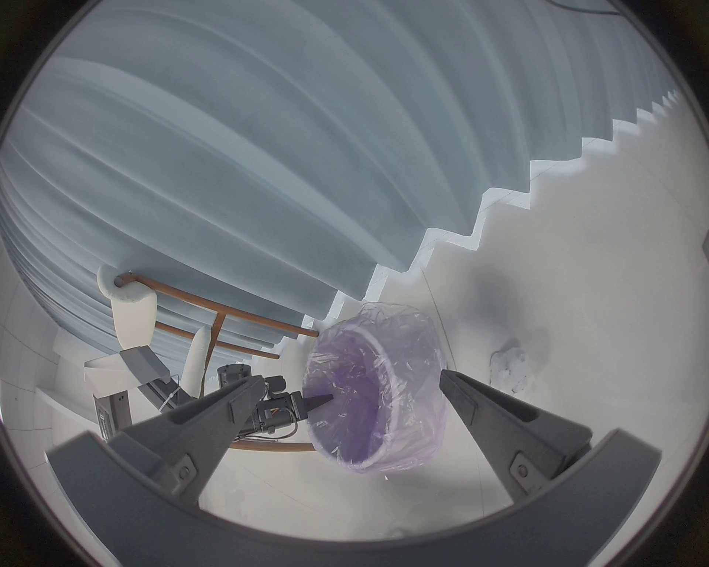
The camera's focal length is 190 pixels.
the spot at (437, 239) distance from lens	54 centimeters
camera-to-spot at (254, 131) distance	23 centimeters
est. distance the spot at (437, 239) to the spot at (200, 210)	61 centimeters
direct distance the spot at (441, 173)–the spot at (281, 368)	100 centimeters
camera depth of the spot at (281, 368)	88 centimeters
